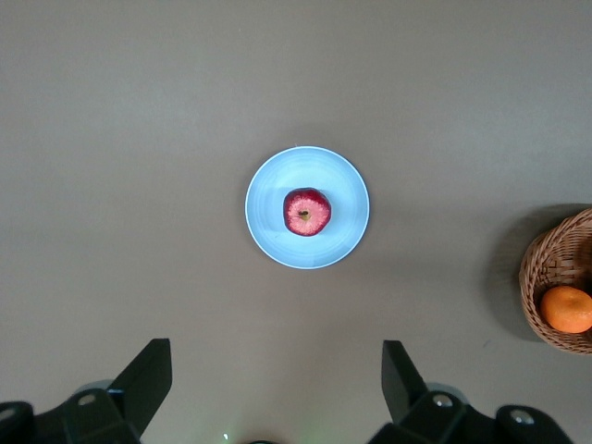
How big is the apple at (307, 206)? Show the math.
Real span: about 7.0 cm
Edge pixels: (307, 188), (307, 236)
Apparent span = 236 - 188 = 48 px
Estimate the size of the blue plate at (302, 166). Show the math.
Real span: about 19.9 cm
Edge pixels: (245, 207), (368, 207)
Apparent span = 368 - 245 = 123 px
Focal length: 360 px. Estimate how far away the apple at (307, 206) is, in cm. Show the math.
Depth = focal length * real span / apparent span = 360 * 7.0 / 48 = 52.5 cm
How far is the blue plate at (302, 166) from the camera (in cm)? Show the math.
Depth = focal length * real span / apparent span = 360 * 19.9 / 123 = 58.2 cm
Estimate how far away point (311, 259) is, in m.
0.600
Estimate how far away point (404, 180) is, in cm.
58.8
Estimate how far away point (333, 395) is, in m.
0.671
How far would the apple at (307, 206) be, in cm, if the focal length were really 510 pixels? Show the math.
Depth = focal length * real span / apparent span = 510 * 7.0 / 48 = 74.4 cm
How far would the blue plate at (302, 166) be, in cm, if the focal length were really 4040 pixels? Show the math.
Depth = focal length * real span / apparent span = 4040 * 19.9 / 123 = 653.6 cm
